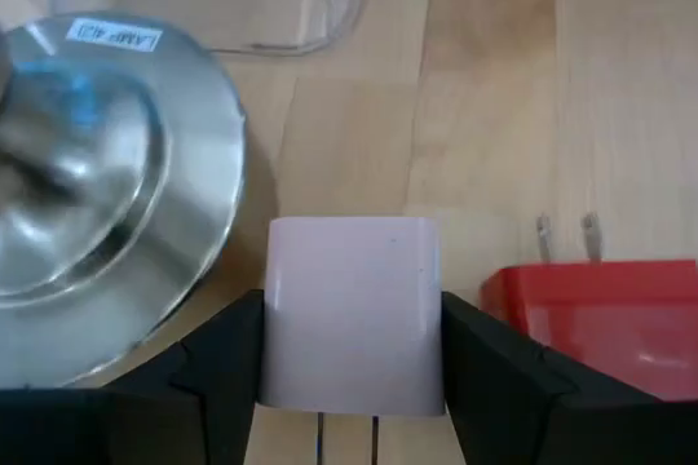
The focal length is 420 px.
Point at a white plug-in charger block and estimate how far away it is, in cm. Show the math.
Location: (350, 317)
Edge pixels: (352, 217), (352, 413)
Span in pixels = 413 - 217 = 196 px
Actual span ≈ 4.3 cm
Distance = focal length × actual span / span in pixels = 420 × 4.3 / 196 = 9.2 cm
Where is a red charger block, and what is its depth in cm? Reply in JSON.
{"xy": [600, 322], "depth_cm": 9.7}
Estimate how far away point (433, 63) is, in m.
0.157
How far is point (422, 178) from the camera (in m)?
0.143
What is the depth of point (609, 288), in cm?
9.9
